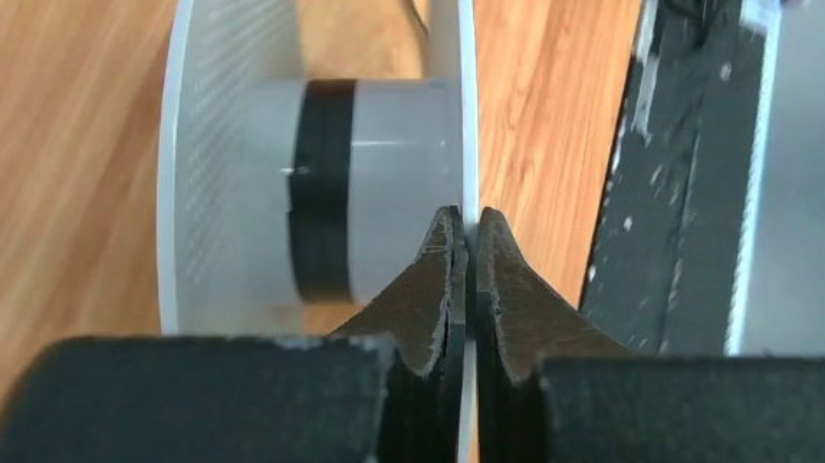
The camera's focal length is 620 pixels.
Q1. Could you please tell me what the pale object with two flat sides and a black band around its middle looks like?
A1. It looks like an empty spool or reel.

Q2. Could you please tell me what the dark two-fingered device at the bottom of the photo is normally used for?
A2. Gripping and holding objects

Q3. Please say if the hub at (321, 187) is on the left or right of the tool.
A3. left

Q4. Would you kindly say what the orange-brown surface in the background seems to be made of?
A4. It seems to be made of wood, or something with a wood-grain finish.

